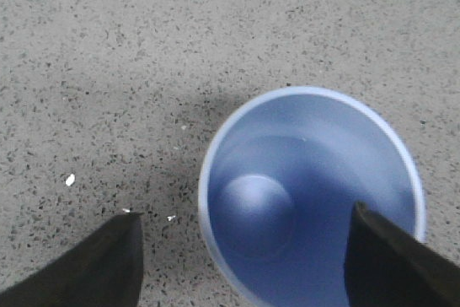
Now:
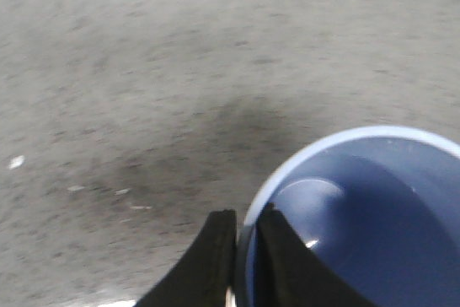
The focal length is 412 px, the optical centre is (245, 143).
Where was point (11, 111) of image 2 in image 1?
[71, 130]
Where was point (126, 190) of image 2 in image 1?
[173, 216]
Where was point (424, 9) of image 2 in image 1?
out of view
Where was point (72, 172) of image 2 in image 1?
[122, 194]
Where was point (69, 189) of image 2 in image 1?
[118, 210]
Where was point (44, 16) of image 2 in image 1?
[112, 45]
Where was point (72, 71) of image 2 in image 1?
[132, 97]
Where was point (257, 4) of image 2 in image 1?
[309, 50]
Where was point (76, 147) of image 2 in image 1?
[129, 170]
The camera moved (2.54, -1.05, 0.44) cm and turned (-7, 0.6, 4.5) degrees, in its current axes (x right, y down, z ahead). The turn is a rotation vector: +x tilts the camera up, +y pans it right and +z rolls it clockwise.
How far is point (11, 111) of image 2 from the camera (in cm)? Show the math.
Match in image 1: (71, 130)
Lens distortion: small
Without the rotation = (71, 130) rotated by (7, -0.6, -4.5) degrees = (62, 93)
Parallax in x = 62 - 11 = 51 px
Pixels from centre = 62 - 245 = -183 px
Depth = (focal length × move right - pixels from centre × move ahead) / parallax = (412 × 2.54 - (-183) × 0.44) / 51 = (1046.48 - (-80.52)) / 51 = 1127 / 51 = 22.1 cm
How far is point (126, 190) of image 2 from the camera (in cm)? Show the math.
Match in image 1: (173, 216)
Lens distortion: small
Without the rotation = (173, 216) rotated by (7, -0.6, -4.5) degrees = (174, 171)
Parallax in x = 174 - 126 = 48 px
Pixels from centre = 174 - 245 = -71 px
Depth = (focal length × move right - pixels from centre × move ahead) / parallax = (412 × 2.54 - (-71) × 0.44) / 48 = (1046.48 - (-31.24)) / 48 = 1077.72 / 48 = 22.5 cm
